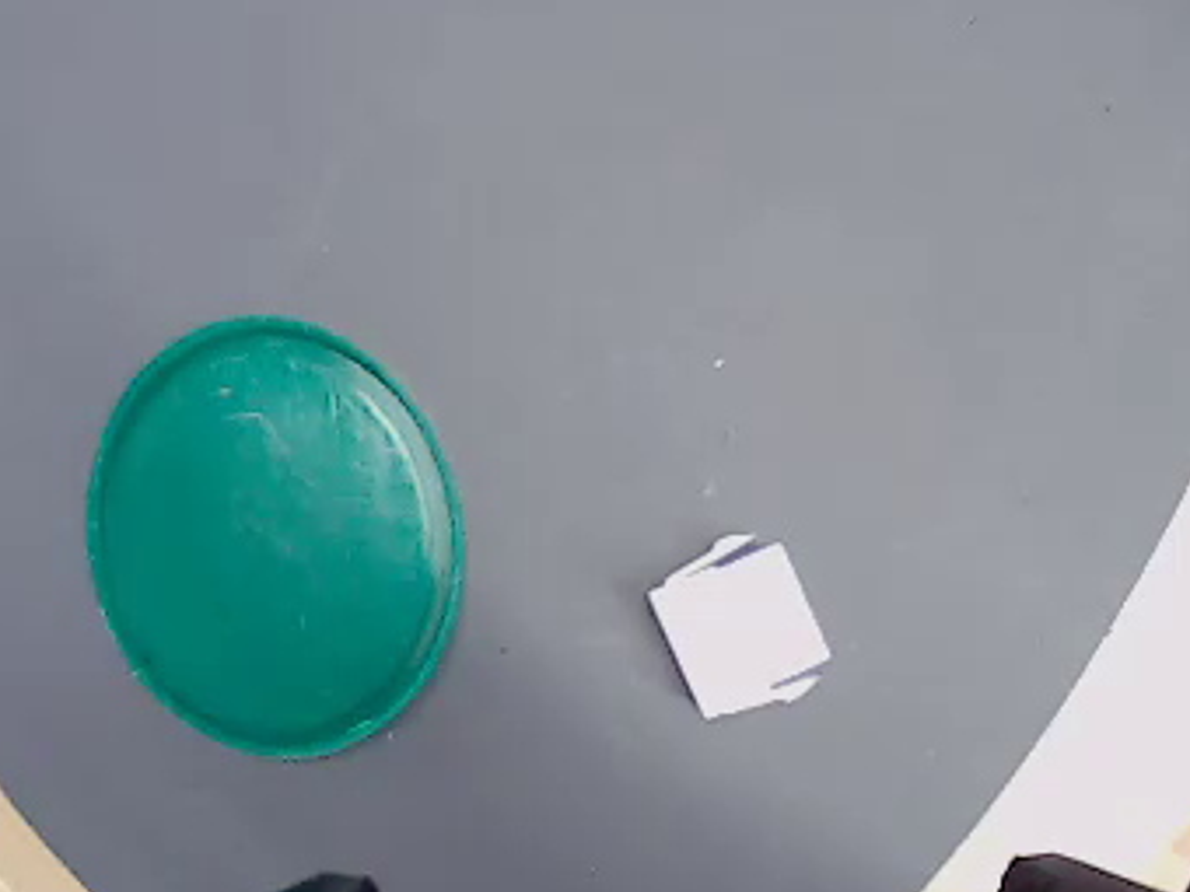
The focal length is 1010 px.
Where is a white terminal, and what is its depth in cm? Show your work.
Position in the image: (740, 631)
Opposite edges: (675, 656), (806, 598)
Size in the image = √((806 - 675)² + (656 - 598)²) = 143 px
Actual size ≈ 2.4 cm
Distance = focal length · actual size / size in the image = 1010 · 2.4 / 143 = 17.0 cm
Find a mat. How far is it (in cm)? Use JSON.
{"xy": [603, 40], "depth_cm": 19.3}
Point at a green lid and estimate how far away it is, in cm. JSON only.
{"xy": [271, 529], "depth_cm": 17.2}
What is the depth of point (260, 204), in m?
0.187
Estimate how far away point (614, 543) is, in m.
0.176
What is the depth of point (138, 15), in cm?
19.6
